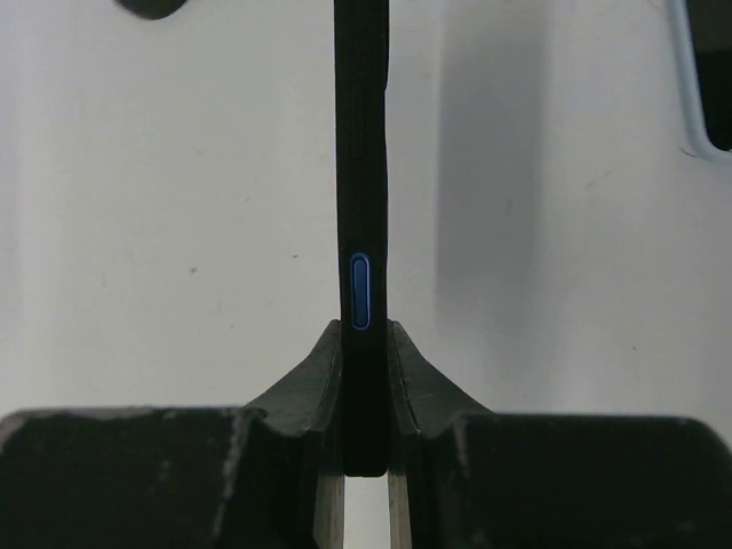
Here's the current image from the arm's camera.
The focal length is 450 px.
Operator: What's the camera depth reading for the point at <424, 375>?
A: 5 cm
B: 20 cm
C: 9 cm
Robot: C
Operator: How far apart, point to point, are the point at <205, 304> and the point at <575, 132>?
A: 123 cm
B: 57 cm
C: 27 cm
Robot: C
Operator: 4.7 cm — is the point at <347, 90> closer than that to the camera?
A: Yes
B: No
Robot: B
